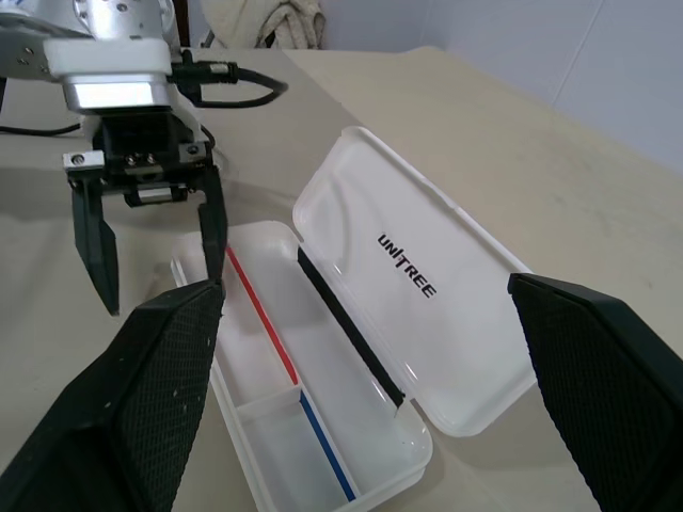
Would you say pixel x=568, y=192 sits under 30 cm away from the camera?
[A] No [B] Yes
A

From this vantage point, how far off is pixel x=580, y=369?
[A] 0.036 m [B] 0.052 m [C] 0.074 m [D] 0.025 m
C

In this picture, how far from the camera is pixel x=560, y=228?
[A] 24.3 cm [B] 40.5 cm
B

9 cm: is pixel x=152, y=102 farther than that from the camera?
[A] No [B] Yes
B

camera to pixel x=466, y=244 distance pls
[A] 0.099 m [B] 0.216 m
B

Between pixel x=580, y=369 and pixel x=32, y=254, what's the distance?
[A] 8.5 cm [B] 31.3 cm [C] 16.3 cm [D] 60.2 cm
B

